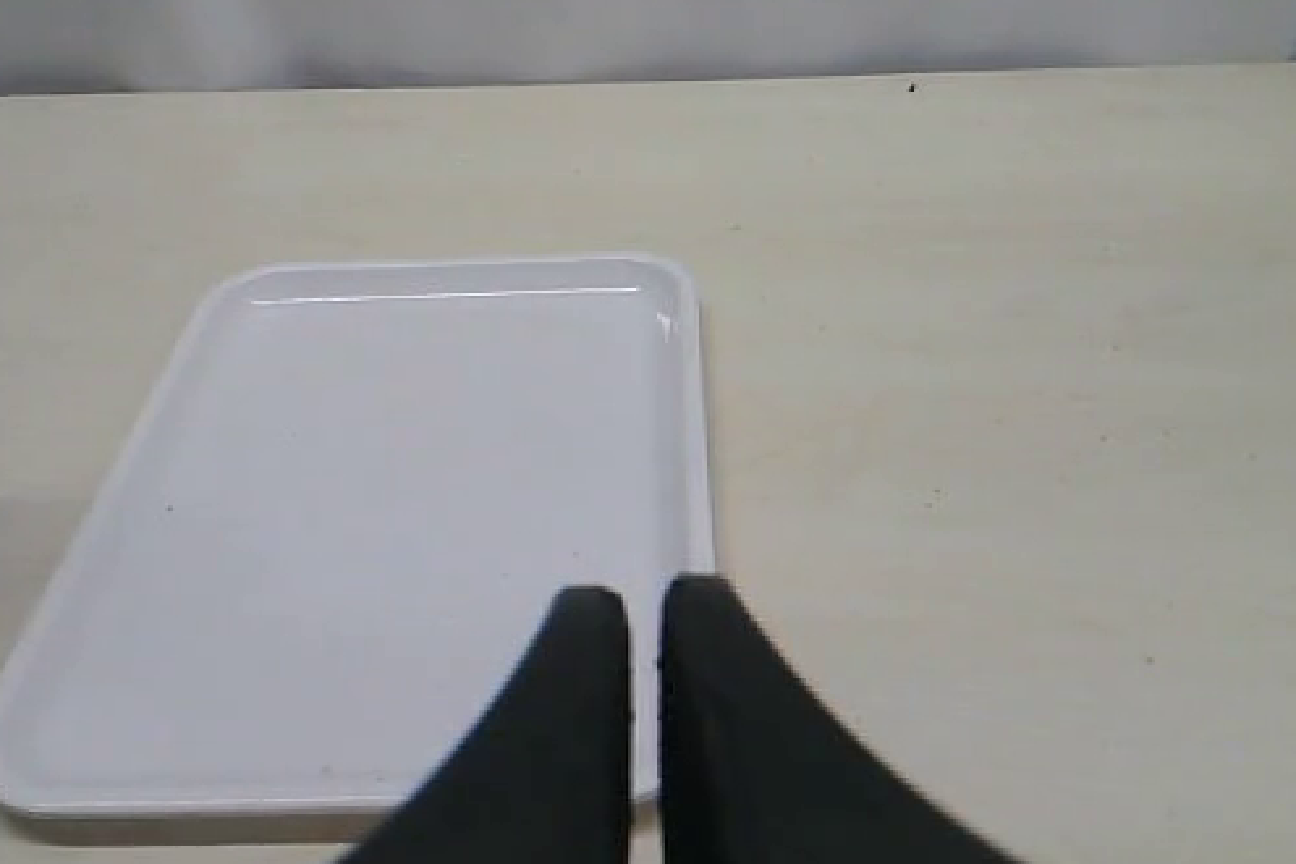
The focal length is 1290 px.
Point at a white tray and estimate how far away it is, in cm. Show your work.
Position in the image: (375, 459)
Opposite edges: (71, 546), (710, 528)
Apparent size = sqrt((710 - 71)^2 + (546 - 528)^2) = 639 px
Real size ≈ 19.5 cm
Depth = focal length * real size / apparent size = 1290 * 19.5 / 639 = 39.4 cm
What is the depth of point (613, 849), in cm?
7.5
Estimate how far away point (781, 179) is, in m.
0.594
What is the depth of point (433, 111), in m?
0.668
